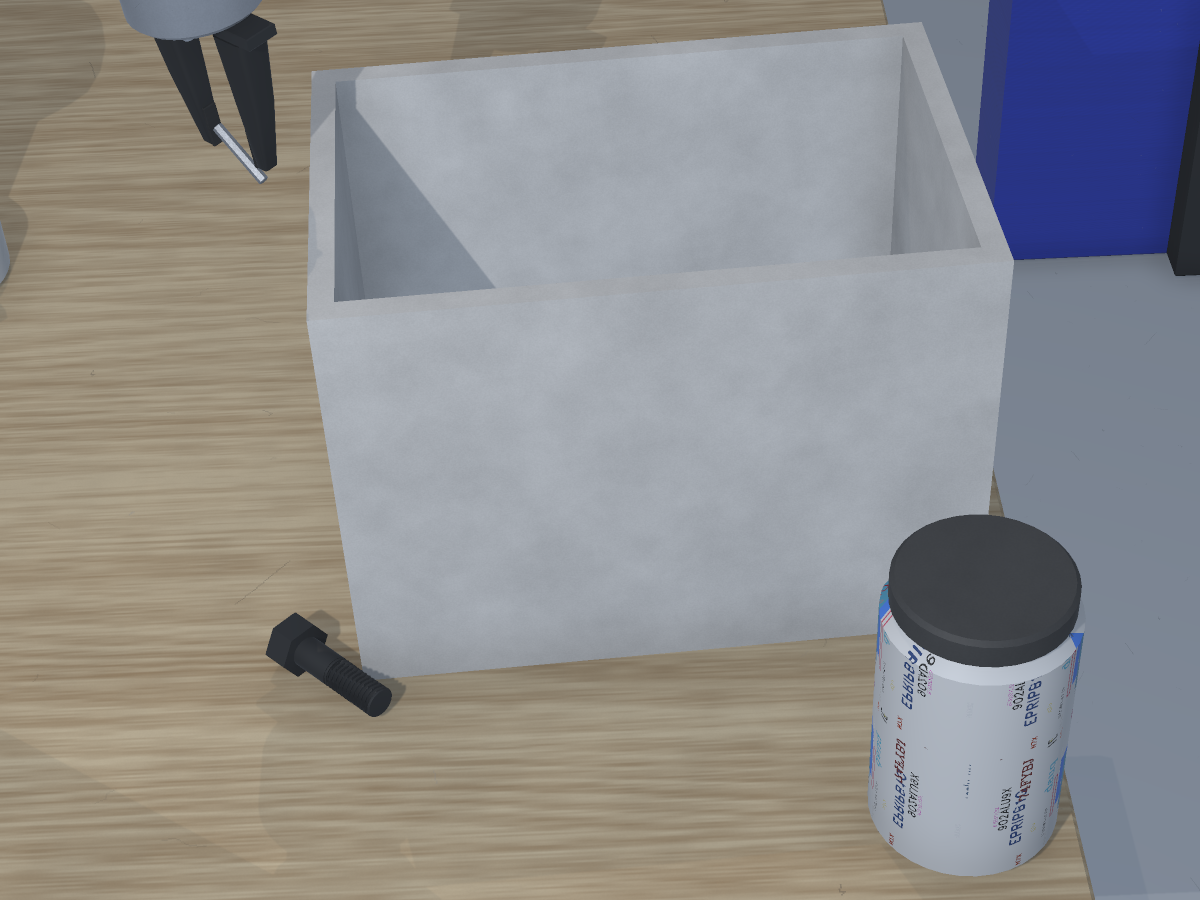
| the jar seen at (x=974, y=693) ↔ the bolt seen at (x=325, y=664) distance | 32.7 centimeters |
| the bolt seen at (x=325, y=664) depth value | 105.6 centimeters |
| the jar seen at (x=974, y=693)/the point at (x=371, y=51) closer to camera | The jar seen at (x=974, y=693) |
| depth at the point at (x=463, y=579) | 103.5 centimeters |
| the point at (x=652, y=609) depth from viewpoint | 105.9 centimeters |
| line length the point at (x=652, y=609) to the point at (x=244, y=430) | 28.6 centimeters |
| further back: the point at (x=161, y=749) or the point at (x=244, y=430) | The point at (x=244, y=430) |
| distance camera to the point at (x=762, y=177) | 113.0 centimeters |
